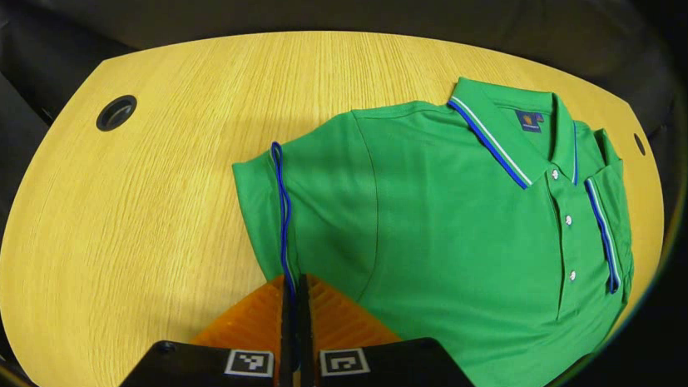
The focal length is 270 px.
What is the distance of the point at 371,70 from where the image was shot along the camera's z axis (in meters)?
0.219

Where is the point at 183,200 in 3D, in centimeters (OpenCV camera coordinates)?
(-10.6, 0.8, 15.4)

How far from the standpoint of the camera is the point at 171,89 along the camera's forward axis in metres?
0.199

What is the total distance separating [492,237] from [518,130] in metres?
0.111

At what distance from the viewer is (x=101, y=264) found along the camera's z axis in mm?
125

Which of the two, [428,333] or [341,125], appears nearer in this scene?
[428,333]

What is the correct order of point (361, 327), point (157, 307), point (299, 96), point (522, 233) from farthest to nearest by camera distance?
1. point (299, 96)
2. point (522, 233)
3. point (157, 307)
4. point (361, 327)

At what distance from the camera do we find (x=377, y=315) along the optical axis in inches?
5.27

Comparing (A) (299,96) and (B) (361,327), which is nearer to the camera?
(B) (361,327)

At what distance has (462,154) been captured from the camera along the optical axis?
17.7cm

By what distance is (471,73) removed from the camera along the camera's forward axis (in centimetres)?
23.1

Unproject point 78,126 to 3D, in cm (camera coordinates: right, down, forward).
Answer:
(-29.0, -7.9, 17.4)

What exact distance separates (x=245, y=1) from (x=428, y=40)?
0.699 ft

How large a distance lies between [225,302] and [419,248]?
0.382 feet

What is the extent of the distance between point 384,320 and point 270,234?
0.087 meters

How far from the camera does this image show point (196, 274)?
135 millimetres

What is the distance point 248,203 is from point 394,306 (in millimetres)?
112

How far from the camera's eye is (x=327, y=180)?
0.540 ft

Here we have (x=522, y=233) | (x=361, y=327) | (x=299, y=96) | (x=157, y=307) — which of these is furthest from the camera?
(x=299, y=96)

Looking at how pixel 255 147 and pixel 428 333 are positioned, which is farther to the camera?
pixel 255 147

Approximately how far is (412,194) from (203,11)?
1.015 ft

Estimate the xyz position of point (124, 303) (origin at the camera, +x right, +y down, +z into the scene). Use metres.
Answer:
(-0.139, 0.090, 0.117)

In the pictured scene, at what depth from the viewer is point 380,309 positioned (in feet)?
0.444
